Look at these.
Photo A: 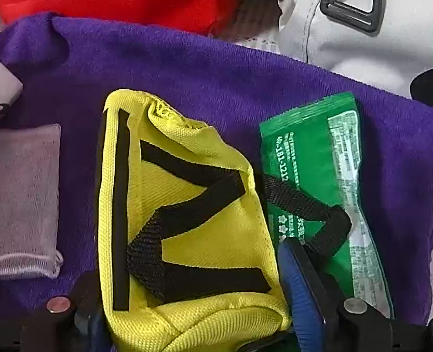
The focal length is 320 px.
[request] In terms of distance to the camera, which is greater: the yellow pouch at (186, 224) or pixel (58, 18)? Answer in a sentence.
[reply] Between the yellow pouch at (186, 224) and pixel (58, 18), the one lying at greater depth is pixel (58, 18).
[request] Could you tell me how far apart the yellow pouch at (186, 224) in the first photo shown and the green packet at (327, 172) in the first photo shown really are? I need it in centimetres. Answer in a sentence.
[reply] The segment joining the yellow pouch at (186, 224) in the first photo shown and the green packet at (327, 172) in the first photo shown has a length of 6.9 centimetres.
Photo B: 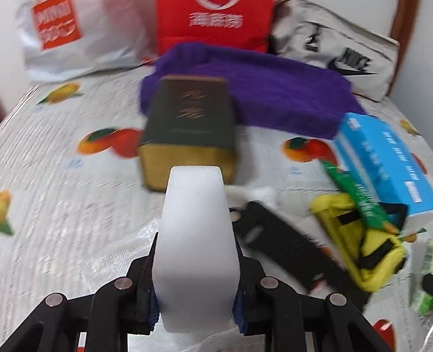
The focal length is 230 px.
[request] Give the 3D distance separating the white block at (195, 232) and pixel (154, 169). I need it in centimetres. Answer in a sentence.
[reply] As the crow flies, the white block at (195, 232) to pixel (154, 169) is 11.3 centimetres.
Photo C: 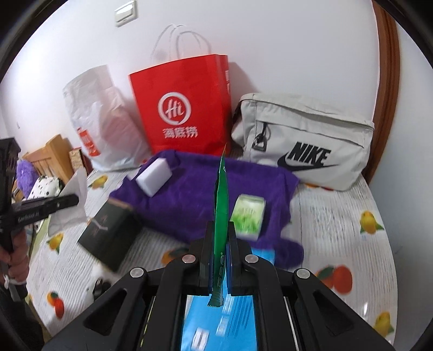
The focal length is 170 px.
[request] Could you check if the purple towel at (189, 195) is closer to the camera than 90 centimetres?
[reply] Yes
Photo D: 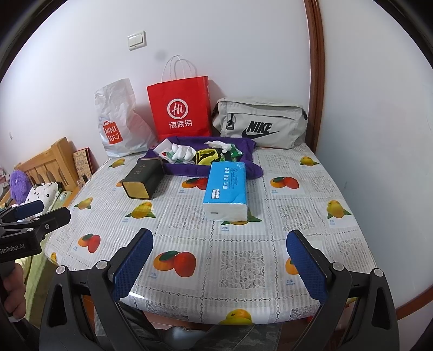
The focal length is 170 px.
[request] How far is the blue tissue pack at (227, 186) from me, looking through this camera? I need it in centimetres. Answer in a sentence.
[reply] The camera sees the blue tissue pack at (227, 186) at a depth of 35.4 centimetres.
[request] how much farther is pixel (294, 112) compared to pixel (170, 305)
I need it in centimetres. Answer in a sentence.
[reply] From the camera, pixel (294, 112) is more distant than pixel (170, 305) by 34.4 centimetres.
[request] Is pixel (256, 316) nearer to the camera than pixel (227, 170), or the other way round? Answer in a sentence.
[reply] Measured from the camera, the closer of pixel (227, 170) and pixel (256, 316) is pixel (256, 316).
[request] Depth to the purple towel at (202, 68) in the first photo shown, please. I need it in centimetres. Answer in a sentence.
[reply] Seen from the camera, the purple towel at (202, 68) in the first photo shown lies at a depth of 19.1 centimetres.
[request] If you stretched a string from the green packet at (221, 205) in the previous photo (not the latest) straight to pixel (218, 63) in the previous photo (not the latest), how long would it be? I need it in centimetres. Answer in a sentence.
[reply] Measured point to point, the green packet at (221, 205) in the previous photo (not the latest) and pixel (218, 63) in the previous photo (not the latest) are 32.5 centimetres apart.
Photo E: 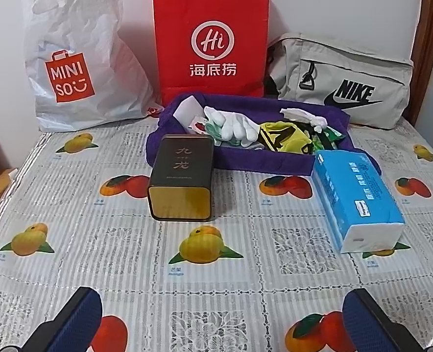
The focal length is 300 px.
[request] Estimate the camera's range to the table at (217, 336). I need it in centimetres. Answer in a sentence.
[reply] The distance between the camera and the table at (217, 336) comes out to 27.3 centimetres.
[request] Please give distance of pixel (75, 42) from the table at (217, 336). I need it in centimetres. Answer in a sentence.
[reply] In the real scene, pixel (75, 42) and the table at (217, 336) are separated by 50.6 centimetres, point to point.
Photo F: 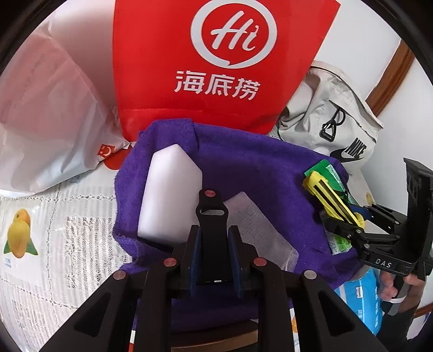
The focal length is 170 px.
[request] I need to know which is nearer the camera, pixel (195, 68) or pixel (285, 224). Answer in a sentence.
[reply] Between pixel (195, 68) and pixel (285, 224), the lens is nearest to pixel (195, 68).
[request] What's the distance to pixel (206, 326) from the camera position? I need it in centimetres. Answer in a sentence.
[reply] The estimated depth of pixel (206, 326) from the camera is 8.9 centimetres.
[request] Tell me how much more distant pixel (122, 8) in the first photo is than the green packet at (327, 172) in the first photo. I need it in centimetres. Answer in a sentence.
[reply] Seen from the camera, pixel (122, 8) in the first photo lies further off than the green packet at (327, 172) in the first photo by about 6.4 centimetres.
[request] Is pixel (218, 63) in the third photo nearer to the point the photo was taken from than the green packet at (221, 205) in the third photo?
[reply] No
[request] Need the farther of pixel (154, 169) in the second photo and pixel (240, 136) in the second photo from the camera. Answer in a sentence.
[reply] As for pixel (154, 169) in the second photo and pixel (240, 136) in the second photo, the farther away is pixel (240, 136) in the second photo.
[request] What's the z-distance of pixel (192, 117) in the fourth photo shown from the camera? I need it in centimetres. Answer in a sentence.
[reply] Measured from the camera, pixel (192, 117) in the fourth photo shown is 61.3 centimetres away.
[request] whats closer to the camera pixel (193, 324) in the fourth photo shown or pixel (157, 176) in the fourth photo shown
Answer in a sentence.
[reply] Between pixel (193, 324) in the fourth photo shown and pixel (157, 176) in the fourth photo shown, the one closer to the camera is pixel (193, 324) in the fourth photo shown.
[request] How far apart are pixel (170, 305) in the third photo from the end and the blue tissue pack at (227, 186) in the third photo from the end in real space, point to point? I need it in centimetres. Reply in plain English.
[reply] Straight-line distance, pixel (170, 305) in the third photo from the end to the blue tissue pack at (227, 186) in the third photo from the end: 26.1 centimetres.
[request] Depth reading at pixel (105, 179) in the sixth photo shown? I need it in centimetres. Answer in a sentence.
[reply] The photo places pixel (105, 179) in the sixth photo shown at a depth of 16.5 centimetres.
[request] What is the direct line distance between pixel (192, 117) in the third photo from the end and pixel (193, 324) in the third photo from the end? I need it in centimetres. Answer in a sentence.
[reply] In the real scene, pixel (192, 117) in the third photo from the end and pixel (193, 324) in the third photo from the end are separated by 65.2 centimetres, point to point.
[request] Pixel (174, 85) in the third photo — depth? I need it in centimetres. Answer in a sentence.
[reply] The photo places pixel (174, 85) in the third photo at a depth of 31.8 centimetres.
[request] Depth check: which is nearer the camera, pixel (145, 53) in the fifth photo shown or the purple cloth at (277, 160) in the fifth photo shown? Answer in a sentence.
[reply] Out of pixel (145, 53) in the fifth photo shown and the purple cloth at (277, 160) in the fifth photo shown, closest to the camera is the purple cloth at (277, 160) in the fifth photo shown.
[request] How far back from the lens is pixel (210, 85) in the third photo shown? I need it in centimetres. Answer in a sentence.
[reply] In camera coordinates, pixel (210, 85) in the third photo shown has a depth of 31.1 centimetres.
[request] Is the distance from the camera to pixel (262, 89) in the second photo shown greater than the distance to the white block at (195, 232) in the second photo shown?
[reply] Yes
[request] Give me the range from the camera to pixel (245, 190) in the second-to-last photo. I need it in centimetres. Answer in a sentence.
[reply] Relative to the camera, pixel (245, 190) in the second-to-last photo sits at a depth of 45.2 centimetres.
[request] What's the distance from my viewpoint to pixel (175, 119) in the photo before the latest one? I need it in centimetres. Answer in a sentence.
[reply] Pixel (175, 119) in the photo before the latest one sits 50.7 centimetres from the camera.
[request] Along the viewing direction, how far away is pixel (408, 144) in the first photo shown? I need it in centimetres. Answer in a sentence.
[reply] The photo places pixel (408, 144) in the first photo shown at a depth of 14.6 centimetres.
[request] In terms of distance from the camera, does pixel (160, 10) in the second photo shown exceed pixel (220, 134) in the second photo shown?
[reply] Yes
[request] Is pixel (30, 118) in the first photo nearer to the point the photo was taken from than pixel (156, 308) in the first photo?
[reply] No
